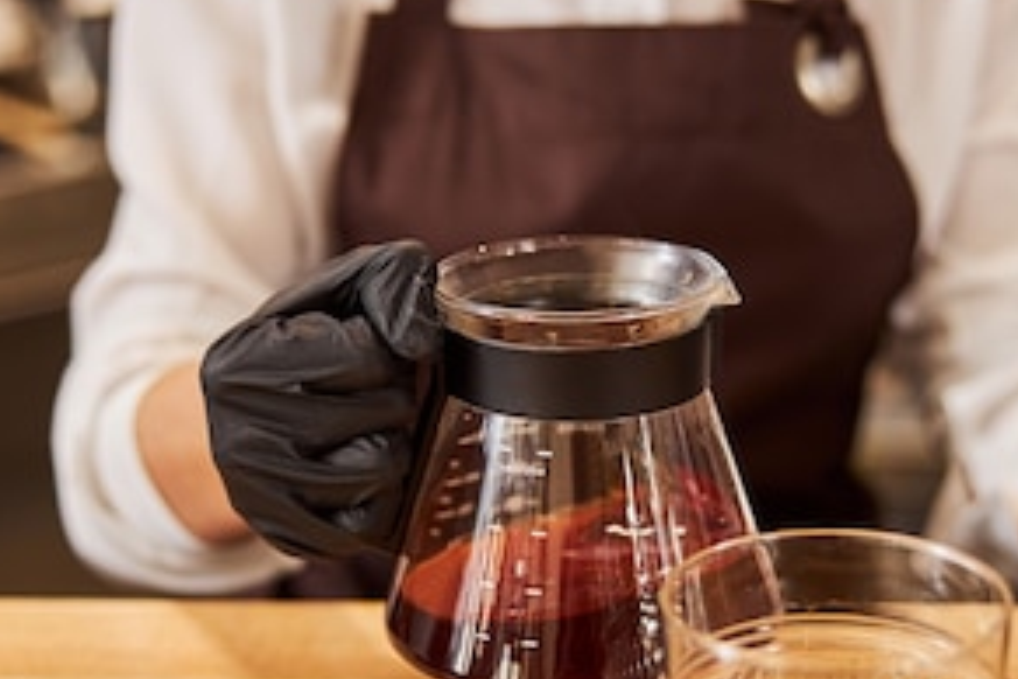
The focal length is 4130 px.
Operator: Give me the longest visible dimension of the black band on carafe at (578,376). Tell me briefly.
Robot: 2.9 inches, roughly.
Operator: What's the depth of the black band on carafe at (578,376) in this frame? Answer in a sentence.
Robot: I'd say 46.2 inches.
